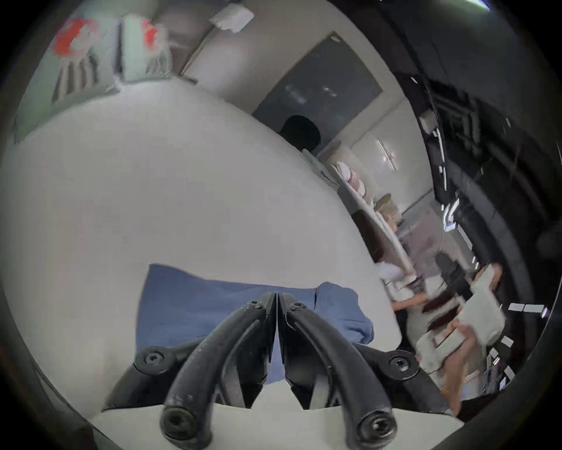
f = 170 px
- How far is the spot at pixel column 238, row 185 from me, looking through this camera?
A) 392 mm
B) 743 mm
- A
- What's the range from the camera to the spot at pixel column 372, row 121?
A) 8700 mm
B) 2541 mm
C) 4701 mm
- B
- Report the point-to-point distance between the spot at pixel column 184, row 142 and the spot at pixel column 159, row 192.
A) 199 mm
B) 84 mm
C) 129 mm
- A
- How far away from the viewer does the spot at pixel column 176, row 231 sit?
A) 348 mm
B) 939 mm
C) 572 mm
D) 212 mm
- D
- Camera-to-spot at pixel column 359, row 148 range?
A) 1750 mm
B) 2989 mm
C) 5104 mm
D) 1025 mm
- B
